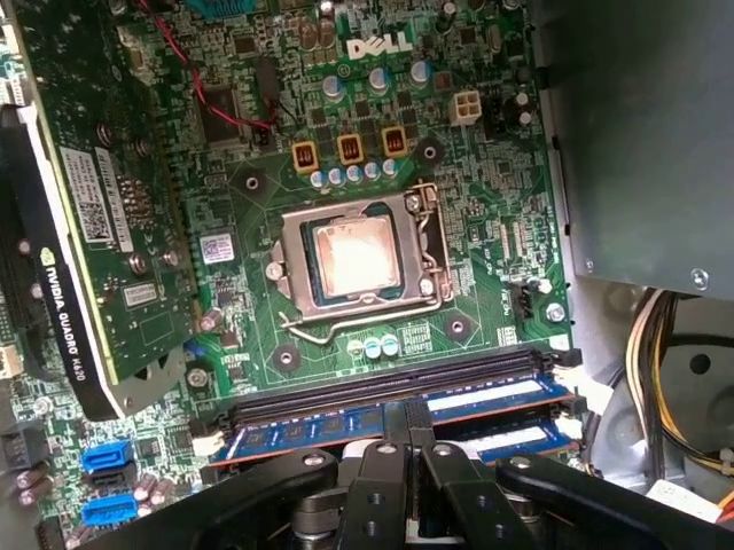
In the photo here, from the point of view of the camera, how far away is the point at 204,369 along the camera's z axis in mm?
194

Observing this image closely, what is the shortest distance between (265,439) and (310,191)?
0.101 m

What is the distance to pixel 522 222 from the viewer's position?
19.4cm

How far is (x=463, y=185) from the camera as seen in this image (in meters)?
0.191

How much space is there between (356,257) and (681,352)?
161mm

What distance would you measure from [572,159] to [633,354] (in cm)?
9.0

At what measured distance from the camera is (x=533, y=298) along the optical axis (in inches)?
7.76

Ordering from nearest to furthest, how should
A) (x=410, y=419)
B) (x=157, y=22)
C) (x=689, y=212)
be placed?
(x=689, y=212)
(x=410, y=419)
(x=157, y=22)

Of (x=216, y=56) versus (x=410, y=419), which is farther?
(x=216, y=56)

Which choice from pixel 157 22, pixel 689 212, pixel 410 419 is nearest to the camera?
pixel 689 212

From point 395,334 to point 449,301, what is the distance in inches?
1.06

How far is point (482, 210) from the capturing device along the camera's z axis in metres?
0.192

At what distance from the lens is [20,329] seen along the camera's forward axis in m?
0.180

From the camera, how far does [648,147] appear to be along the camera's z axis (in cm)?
14.2

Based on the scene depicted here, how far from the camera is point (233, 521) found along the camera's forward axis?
85 millimetres

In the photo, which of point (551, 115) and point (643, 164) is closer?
point (643, 164)

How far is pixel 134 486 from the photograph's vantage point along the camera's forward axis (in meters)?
0.193

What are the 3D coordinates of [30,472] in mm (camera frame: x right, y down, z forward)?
(-140, 80, 186)

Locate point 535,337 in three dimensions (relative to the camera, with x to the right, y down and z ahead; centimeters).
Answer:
(7.4, 2.5, 19.9)

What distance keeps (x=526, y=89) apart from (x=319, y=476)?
0.170m

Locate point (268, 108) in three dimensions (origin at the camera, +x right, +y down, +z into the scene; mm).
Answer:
(-40, -69, 181)

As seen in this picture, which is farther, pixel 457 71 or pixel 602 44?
pixel 457 71

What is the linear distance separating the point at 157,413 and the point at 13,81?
0.142 meters
